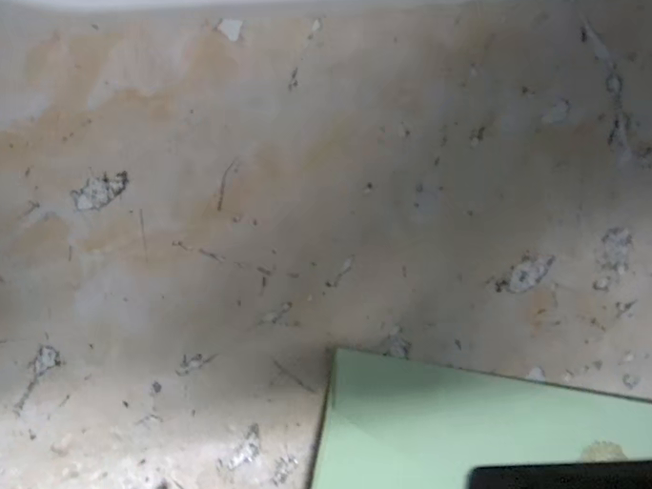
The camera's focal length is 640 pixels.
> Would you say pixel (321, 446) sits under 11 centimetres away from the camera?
nope
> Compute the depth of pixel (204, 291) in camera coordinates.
~16.9 centimetres
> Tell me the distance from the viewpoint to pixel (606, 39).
~24.3 centimetres
